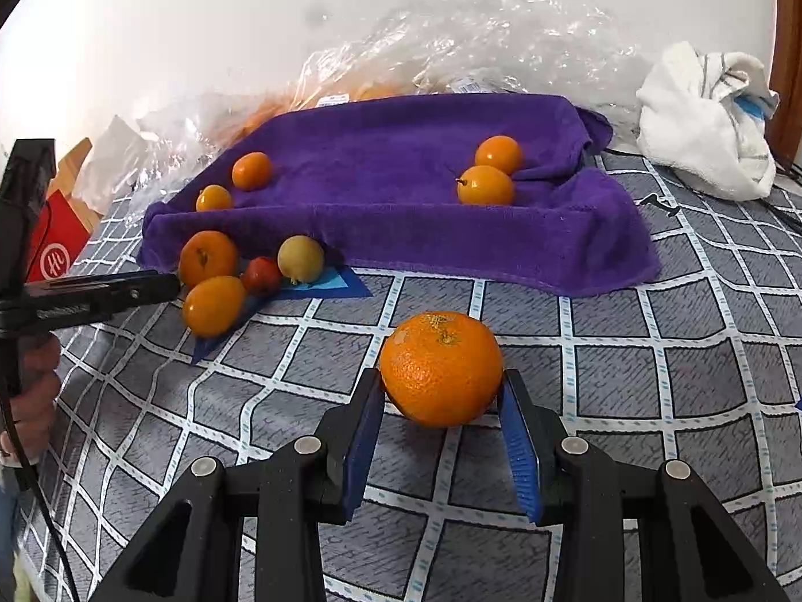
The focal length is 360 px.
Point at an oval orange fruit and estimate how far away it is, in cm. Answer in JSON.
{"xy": [441, 362], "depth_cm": 10.3}
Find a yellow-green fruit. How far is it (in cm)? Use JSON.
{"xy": [301, 258], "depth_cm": 18.4}
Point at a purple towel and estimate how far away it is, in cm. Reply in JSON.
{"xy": [365, 176], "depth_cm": 27.0}
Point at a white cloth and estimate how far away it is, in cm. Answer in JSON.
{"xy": [706, 108], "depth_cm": 18.4}
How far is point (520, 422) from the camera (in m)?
0.092
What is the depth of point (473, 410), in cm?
10.4
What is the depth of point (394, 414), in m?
0.132
